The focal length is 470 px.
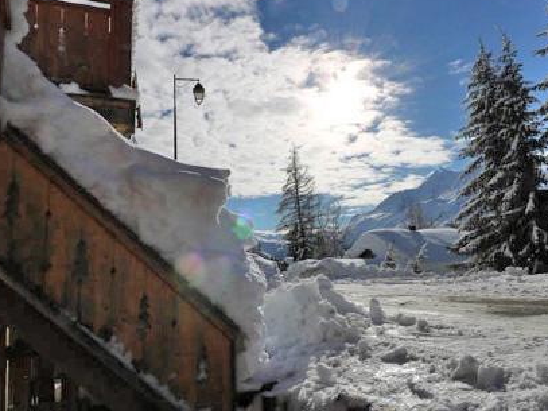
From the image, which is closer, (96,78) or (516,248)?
(96,78)

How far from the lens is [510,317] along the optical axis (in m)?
5.83

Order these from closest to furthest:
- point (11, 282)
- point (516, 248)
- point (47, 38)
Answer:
point (11, 282) < point (47, 38) < point (516, 248)

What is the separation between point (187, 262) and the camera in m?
4.25

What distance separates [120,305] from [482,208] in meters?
19.3

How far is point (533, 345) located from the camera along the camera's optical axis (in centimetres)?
398

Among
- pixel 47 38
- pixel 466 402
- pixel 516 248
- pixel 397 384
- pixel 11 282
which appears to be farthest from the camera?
pixel 516 248

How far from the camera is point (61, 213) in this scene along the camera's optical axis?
167 inches

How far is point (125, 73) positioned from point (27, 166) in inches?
128

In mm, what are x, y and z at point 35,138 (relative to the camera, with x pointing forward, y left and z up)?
(4231, 2048, 590)

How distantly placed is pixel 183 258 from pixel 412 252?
1457 inches

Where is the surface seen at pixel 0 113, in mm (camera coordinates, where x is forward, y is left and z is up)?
(4131, 2289, 778)

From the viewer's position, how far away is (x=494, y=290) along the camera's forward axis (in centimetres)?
1037

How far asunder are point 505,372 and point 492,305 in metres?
4.73

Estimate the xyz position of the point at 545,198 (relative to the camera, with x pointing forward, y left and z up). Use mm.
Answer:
(17940, -10724, 264)

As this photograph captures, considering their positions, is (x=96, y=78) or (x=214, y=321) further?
(x=96, y=78)

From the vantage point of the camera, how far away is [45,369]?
18.8 feet

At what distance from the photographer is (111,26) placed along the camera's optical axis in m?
6.92

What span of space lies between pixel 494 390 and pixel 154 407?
9.18ft

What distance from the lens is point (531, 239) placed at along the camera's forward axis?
1699cm

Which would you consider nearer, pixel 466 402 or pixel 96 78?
pixel 466 402

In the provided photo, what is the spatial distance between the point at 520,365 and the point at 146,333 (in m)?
3.00

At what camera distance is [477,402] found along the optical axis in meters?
2.88
